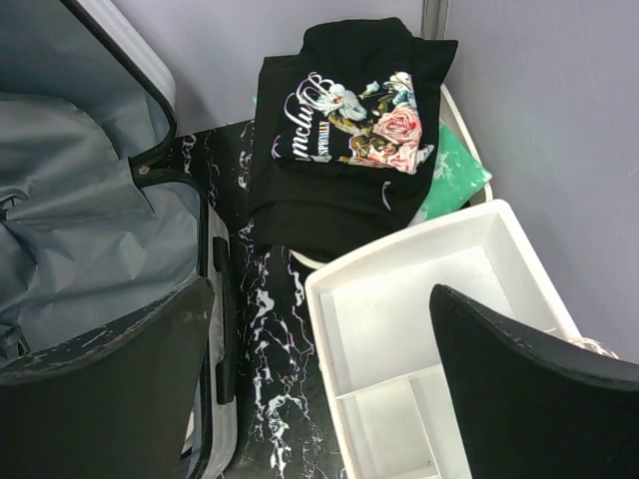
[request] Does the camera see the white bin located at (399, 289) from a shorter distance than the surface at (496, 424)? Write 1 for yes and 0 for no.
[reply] 0
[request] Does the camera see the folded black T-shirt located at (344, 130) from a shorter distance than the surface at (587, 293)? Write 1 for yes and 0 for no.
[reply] 0
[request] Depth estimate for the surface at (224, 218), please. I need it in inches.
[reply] The depth is 25.5 inches.
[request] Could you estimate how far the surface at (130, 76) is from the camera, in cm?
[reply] 54.4 centimeters or so.
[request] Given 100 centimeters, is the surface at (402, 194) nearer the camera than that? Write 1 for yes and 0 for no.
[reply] 1
